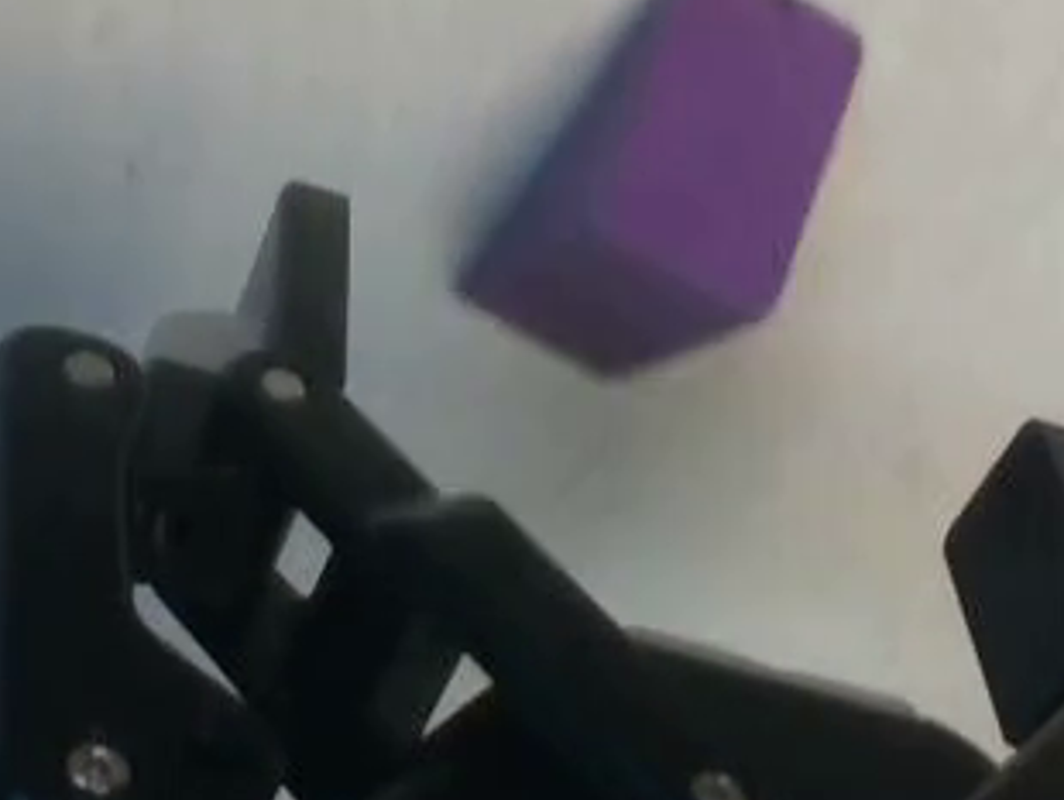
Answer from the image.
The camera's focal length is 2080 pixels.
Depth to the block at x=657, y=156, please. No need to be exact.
Roughly 26 cm.
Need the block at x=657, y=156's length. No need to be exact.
Roughly 6 cm.
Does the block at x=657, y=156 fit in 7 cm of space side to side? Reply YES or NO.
YES.
